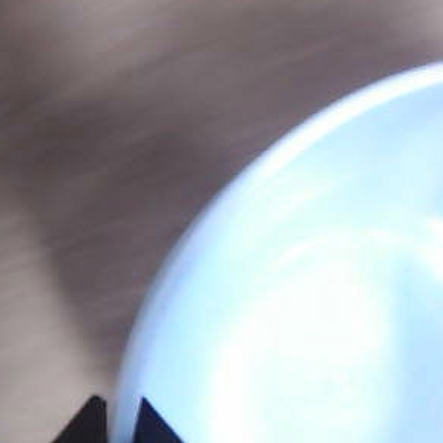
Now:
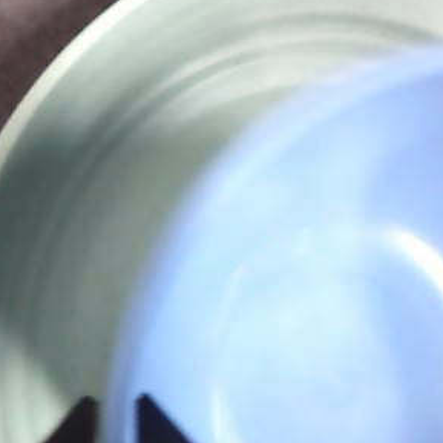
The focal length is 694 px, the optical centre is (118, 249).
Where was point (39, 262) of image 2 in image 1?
out of view
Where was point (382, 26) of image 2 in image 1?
out of view
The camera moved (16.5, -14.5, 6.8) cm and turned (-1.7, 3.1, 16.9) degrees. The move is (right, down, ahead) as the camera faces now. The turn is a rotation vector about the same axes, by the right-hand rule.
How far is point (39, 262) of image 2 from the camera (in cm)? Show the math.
In image 1: out of view, so can't triangulate
Depth ≈ 15.7 cm
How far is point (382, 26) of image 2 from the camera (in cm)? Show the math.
In image 1: out of view, so can't triangulate
Depth ≈ 17.7 cm
